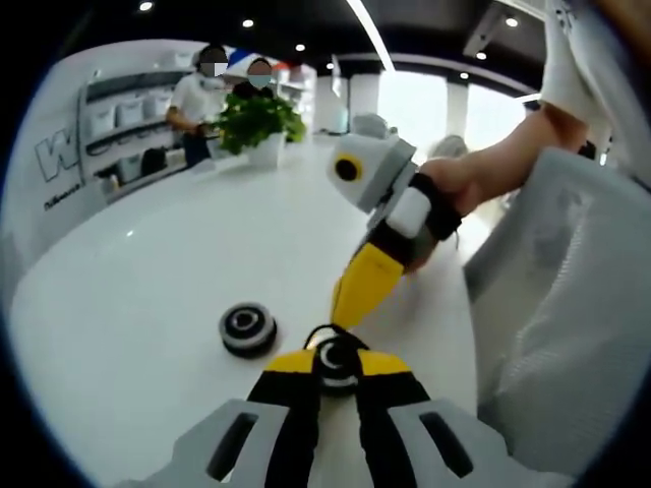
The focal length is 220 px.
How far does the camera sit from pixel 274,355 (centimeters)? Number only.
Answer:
13.8
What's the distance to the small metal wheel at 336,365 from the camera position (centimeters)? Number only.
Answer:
11.1
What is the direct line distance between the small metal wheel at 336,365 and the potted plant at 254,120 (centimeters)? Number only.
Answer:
74.4
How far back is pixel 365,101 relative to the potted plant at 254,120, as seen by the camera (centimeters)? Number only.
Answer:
362.7
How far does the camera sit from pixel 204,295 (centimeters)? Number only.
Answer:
18.5
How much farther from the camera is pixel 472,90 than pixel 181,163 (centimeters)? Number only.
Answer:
128.5
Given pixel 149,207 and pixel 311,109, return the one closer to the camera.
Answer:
pixel 149,207
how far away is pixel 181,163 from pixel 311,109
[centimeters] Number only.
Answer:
334.2
